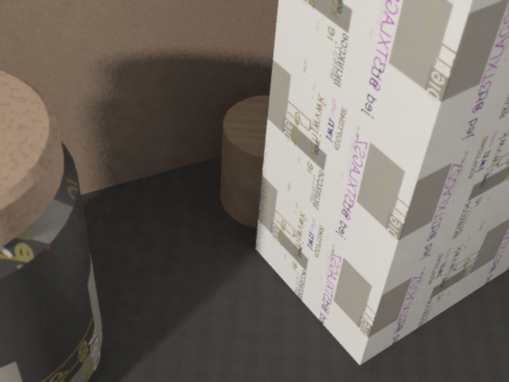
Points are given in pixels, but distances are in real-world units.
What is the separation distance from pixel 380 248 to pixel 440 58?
0.071m

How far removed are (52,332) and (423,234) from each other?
113 millimetres

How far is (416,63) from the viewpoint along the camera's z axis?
0.176 meters

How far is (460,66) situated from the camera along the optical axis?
0.553ft

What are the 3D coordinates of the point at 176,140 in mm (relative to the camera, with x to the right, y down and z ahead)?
(-34, -22, 315)

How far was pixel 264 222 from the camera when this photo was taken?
278 mm

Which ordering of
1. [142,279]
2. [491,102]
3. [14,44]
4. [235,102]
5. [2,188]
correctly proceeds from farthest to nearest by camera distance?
[235,102] → [142,279] → [14,44] → [491,102] → [2,188]

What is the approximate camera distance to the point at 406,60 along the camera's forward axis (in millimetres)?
178

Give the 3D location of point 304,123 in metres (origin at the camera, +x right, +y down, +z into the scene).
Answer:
(0.016, -0.021, 0.228)

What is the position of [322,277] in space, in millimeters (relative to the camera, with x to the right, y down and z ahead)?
(24, 31, 257)

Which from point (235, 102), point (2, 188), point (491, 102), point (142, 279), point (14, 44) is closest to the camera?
point (2, 188)

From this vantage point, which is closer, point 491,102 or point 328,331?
point 491,102

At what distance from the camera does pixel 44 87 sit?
0.267m

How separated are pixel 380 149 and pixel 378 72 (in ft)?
0.076

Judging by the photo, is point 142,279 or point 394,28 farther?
point 142,279

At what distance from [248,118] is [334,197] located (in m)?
0.073

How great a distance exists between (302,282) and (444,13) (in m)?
0.135

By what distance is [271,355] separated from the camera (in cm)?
26.0

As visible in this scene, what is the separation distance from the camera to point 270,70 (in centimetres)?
31.1

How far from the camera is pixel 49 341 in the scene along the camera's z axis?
0.661 ft

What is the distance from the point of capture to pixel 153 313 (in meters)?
0.270

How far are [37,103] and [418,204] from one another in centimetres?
10.8
